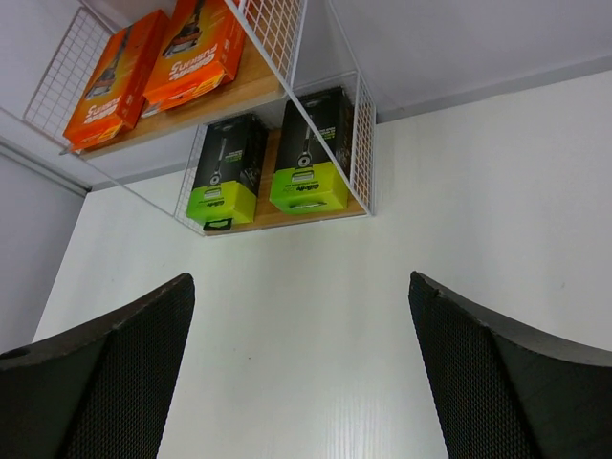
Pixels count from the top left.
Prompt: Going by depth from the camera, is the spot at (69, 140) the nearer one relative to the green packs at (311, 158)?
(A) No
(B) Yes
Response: B

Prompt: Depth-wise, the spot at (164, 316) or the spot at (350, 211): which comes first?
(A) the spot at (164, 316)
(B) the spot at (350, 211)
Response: A

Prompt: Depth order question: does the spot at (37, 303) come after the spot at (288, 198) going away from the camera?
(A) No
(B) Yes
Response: B

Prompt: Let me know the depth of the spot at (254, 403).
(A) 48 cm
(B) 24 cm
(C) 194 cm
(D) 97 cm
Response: A

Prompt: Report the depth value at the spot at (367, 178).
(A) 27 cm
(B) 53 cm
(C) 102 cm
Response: B

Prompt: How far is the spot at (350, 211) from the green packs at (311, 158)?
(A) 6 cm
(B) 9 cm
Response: B

